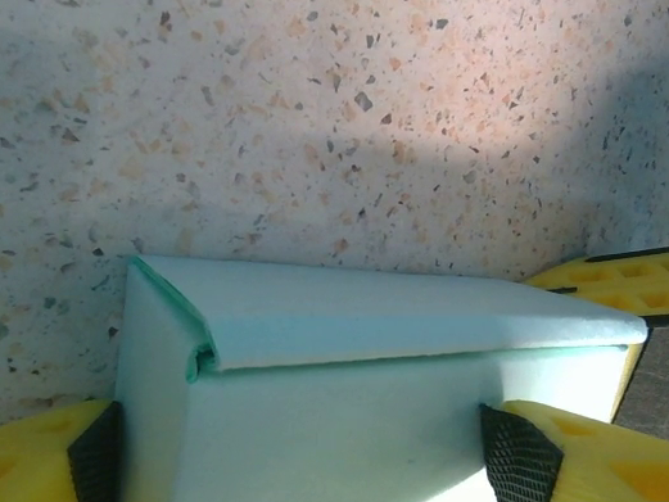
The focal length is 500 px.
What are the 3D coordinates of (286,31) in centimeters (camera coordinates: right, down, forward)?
(-0.9, -4.3, 9.6)

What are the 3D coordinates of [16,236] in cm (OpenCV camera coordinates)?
(-5.2, -0.2, 7.8)

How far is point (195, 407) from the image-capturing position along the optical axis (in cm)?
5.8

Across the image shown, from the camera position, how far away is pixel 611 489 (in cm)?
6.3

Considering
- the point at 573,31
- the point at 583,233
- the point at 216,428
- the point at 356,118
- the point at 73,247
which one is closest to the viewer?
the point at 216,428

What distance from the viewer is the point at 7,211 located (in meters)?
0.08

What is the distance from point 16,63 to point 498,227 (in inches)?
4.82

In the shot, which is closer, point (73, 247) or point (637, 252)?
point (73, 247)

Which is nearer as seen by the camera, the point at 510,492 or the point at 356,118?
the point at 510,492

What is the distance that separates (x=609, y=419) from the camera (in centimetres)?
12.2

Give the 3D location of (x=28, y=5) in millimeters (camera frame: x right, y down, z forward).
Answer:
(-46, -37, 72)

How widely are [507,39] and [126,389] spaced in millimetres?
121

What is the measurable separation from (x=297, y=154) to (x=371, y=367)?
51 millimetres

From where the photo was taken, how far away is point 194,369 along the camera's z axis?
5.8 centimetres

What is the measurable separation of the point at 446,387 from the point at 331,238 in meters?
0.04

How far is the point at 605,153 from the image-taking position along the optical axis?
16.8cm

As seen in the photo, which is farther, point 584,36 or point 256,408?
point 584,36

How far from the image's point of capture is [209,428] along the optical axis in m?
0.06

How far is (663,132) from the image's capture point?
18.5cm

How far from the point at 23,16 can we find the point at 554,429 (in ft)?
0.34

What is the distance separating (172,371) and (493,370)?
0.176 feet

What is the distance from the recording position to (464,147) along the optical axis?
0.13 meters

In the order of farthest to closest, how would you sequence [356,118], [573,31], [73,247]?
[573,31]
[356,118]
[73,247]
